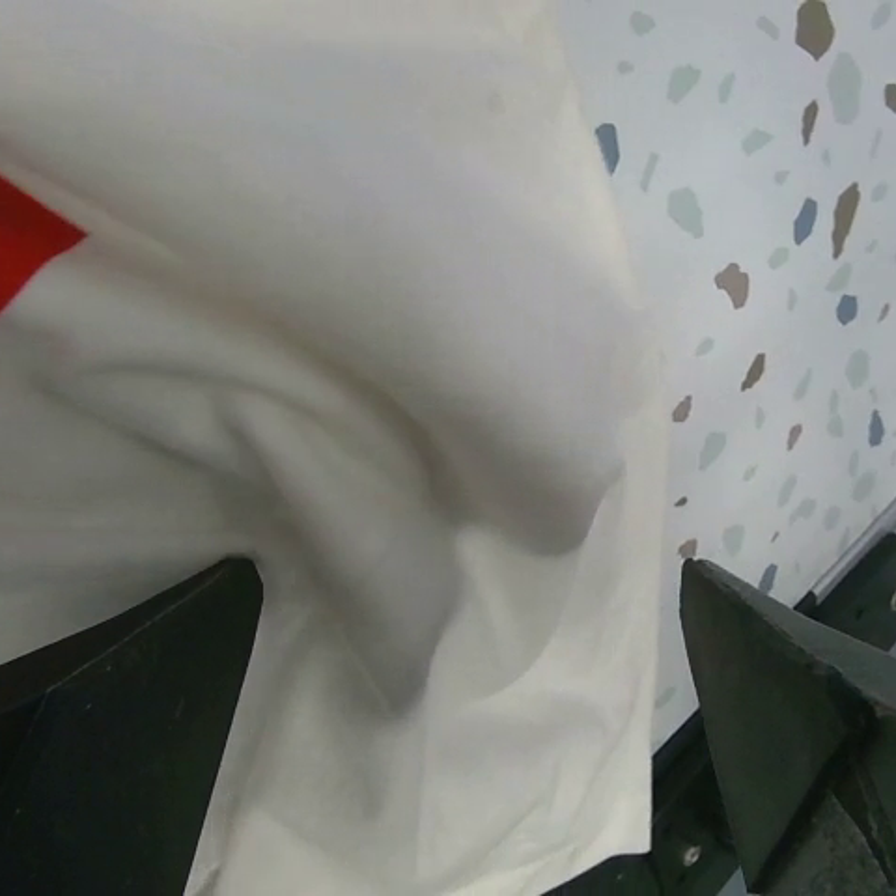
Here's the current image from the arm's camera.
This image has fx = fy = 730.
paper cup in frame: 0.
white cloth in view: 1.
